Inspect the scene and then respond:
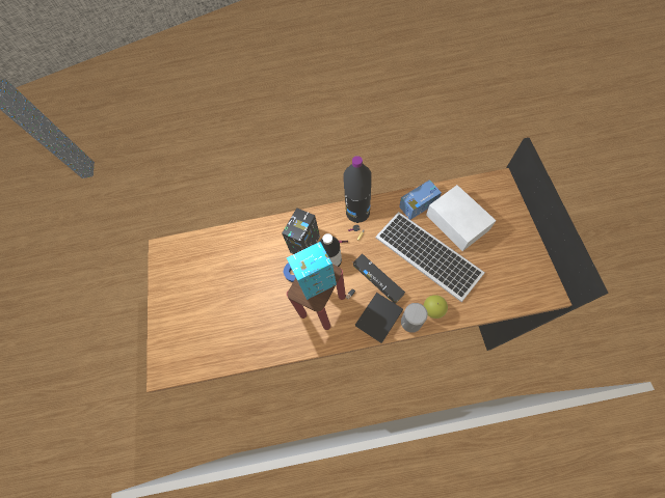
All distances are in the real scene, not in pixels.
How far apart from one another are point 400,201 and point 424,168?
1.259 m

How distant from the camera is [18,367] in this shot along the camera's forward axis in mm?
2146

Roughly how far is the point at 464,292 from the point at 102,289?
2130mm

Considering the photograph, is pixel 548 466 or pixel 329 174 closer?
pixel 548 466

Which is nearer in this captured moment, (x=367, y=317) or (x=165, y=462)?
(x=367, y=317)

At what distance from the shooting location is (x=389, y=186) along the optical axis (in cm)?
245.4

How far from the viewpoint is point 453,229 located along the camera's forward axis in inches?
49.32

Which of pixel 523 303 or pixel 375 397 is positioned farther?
pixel 375 397

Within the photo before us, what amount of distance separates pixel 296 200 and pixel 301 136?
0.524m

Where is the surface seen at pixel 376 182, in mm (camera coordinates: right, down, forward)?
(289, -439, 2473)

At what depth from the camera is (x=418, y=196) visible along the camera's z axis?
4.298ft

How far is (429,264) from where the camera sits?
49.81 inches

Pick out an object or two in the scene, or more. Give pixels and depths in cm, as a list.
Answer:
- box (378, 278): 123.8 cm
- keyboard (430, 256): 127.5 cm
- bottle (357, 190): 116.5 cm

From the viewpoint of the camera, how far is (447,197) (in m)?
1.293

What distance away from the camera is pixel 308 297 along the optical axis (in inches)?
39.39

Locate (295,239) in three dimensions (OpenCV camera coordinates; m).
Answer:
(-0.115, -0.031, 1.177)

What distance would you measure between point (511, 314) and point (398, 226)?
1.514 feet

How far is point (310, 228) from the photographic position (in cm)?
121.4
